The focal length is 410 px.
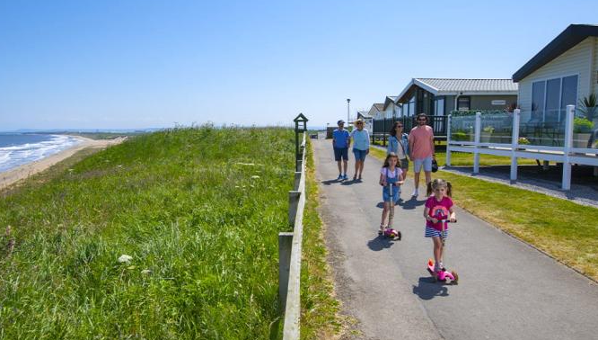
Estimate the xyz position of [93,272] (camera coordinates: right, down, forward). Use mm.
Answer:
(-3012, 1508, 5867)

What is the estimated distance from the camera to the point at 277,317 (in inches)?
176

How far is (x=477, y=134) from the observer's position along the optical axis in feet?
51.0

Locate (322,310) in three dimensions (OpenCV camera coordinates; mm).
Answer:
(259, 1597, 4793)

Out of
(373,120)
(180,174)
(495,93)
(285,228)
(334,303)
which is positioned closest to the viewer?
(334,303)

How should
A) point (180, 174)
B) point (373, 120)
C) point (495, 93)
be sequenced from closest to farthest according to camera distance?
1. point (180, 174)
2. point (495, 93)
3. point (373, 120)

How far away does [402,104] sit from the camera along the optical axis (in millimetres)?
38414

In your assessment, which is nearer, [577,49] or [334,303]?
[334,303]

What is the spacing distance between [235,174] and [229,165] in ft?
10.8

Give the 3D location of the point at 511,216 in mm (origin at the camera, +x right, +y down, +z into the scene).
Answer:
(4277, 923, 8741)

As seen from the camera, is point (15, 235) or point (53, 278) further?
point (15, 235)

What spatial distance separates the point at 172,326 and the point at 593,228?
7360mm

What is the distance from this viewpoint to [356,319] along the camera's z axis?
4603 millimetres

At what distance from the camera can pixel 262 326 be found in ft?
14.0

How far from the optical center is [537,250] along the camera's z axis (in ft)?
22.0

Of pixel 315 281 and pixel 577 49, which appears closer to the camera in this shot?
pixel 315 281

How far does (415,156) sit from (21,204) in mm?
11332

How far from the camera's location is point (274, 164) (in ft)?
53.6

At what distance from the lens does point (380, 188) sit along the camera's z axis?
12597mm

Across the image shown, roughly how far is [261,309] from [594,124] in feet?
35.1

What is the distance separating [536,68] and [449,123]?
14.8 ft

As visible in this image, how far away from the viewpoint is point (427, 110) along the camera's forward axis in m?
29.9

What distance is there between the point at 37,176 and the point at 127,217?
20.4 m
